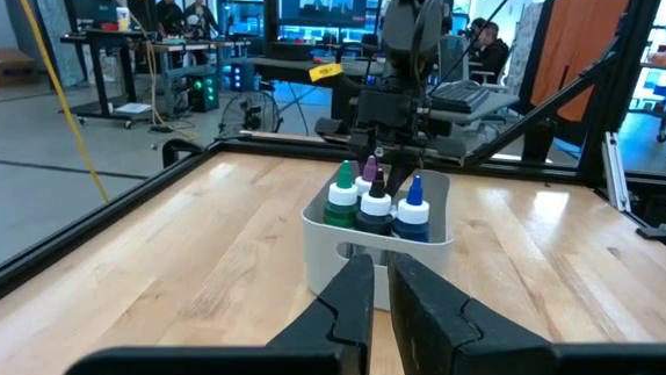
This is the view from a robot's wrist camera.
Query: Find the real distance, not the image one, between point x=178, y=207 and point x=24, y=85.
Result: 664.3 centimeters
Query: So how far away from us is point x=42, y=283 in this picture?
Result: 36.9 centimeters
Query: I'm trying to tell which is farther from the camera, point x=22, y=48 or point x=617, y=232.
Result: Point x=22, y=48
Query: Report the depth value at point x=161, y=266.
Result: 40.5 centimeters
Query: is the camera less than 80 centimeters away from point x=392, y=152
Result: Yes
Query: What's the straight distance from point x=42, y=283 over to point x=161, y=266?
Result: 10.7 centimeters
